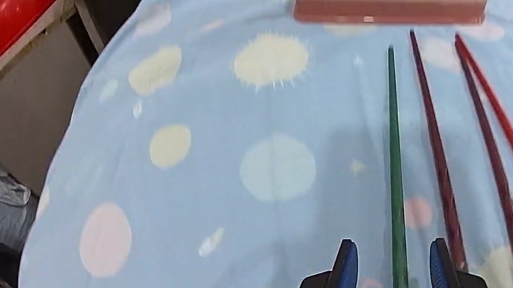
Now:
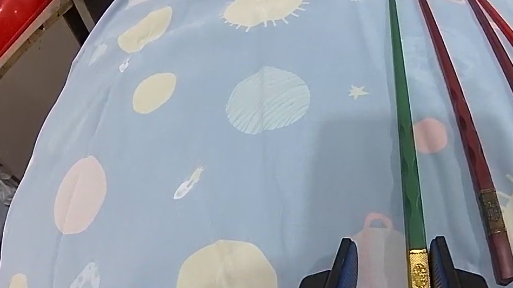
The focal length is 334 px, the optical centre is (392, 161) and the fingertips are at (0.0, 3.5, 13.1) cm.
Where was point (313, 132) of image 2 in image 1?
[318, 204]
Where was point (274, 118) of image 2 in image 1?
[284, 188]
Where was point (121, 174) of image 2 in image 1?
[145, 226]
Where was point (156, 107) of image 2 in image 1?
[174, 163]
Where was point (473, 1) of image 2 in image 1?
[467, 68]
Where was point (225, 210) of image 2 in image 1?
[245, 270]
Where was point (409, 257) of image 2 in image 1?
out of view
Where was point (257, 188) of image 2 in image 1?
[271, 253]
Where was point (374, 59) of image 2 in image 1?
[373, 132]
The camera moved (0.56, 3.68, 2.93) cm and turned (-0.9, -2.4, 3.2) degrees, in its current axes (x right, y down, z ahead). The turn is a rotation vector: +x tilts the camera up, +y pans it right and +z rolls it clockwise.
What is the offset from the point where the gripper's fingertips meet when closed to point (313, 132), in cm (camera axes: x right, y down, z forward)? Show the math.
Same point in image 1: (318, 204)
Lens distortion: small
Without the rotation = (318, 204) rotated by (0.9, 2.4, -3.2) degrees = (335, 202)
Disparity in y = 202 - 132 = 70 px
Pixels from centre = 202 - 161 = 41 px
Depth = (focal length * move down - pixels from centre * move ahead) / disparity = (334 * 3.68 - 41 * 2.93) / 70 = (1229.12 - 120.13) / 70 = 1108.99 / 70 = 15.8 cm
Right of the camera = (x - centre x) * depth / focal length = (313 - 392) * 15.8 / 334 = -3.7 cm
Down from the camera = (y - centre y) * depth / focal length = (132 - 161) * 15.8 / 334 = -1.4 cm
From the fingertips = (right, down, depth) - fingertips = (-3.7, -1.4, 15.8) - (0.0, 3.5, 13.1) = (-3.7, -4.9, 2.7) cm
Would closing now pinch that exact spot? no
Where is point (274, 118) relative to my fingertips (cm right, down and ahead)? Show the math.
Same point in image 1: (284, 188)
Lens distortion: small
Without the rotation = (284, 188) rotated by (0.9, 2.4, -3.2) degrees = (301, 188)
Disparity in y = 188 - 118 = 70 px
Pixels from centre = 188 - 161 = 27 px
Depth = (focal length * move down - pixels from centre * move ahead) / disparity = (334 * 3.68 - 27 * 2.93) / 70 = (1229.12 - 79.11) / 70 = 1150.01 / 70 = 16.4 cm
Right of the camera ~ -6.1 cm
Down from the camera ~ -2.2 cm
From the fingertips = (right, down, depth) - fingertips = (-6.1, -2.2, 16.4) - (0.0, 3.5, 13.1) = (-6.1, -5.7, 3.3) cm
Would closing now pinch that exact spot? no
